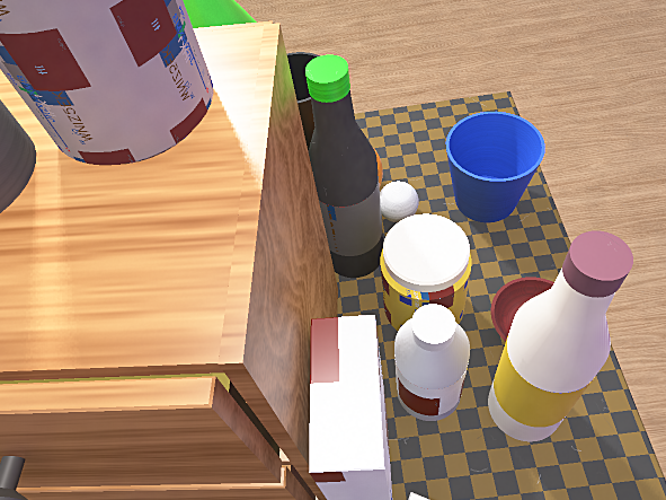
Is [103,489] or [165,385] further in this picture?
[103,489]

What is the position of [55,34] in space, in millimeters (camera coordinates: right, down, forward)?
(-99, -77, 199)

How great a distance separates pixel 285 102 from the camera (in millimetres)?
314

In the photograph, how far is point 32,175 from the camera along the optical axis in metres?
0.27

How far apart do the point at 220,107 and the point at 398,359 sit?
0.739ft

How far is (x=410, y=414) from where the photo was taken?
474mm

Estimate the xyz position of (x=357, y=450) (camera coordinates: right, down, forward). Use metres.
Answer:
(0.013, 0.103, 0.285)

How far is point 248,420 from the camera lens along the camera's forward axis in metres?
0.25

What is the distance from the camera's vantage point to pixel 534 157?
53.4 cm

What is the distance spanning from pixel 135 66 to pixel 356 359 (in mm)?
187

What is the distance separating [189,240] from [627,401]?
0.40 meters

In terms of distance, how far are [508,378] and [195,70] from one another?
0.29 metres

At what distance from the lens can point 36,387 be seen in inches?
8.44

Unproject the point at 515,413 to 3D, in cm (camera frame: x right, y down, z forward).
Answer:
(13.6, 12.2, 41.2)

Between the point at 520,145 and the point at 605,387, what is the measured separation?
0.24 metres

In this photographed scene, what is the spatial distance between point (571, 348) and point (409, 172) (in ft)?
1.12

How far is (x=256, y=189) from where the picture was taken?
24.3cm

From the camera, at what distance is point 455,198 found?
578mm

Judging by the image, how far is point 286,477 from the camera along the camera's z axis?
32.6cm
